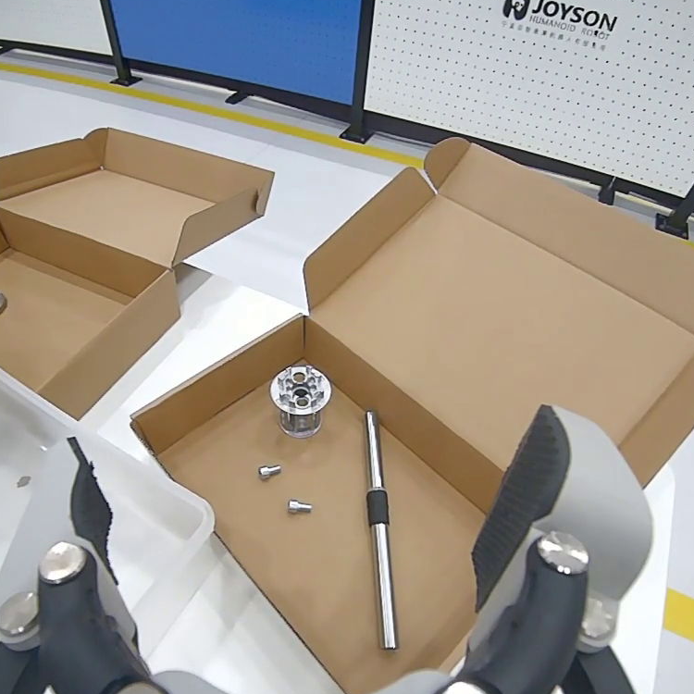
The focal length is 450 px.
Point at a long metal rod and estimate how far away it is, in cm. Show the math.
Location: (378, 503)
Edges: (370, 411), (388, 650)
Apparent size = sqrt((388 - 370)^2 + (650 - 411)^2) = 240 px
Real size ≈ 20.5 cm
Depth = focal length * real size / apparent size = 450 * 20.5 / 240 = 38.4 cm
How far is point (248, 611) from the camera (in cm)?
37.0
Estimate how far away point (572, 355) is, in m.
0.395
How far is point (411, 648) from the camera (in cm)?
35.7
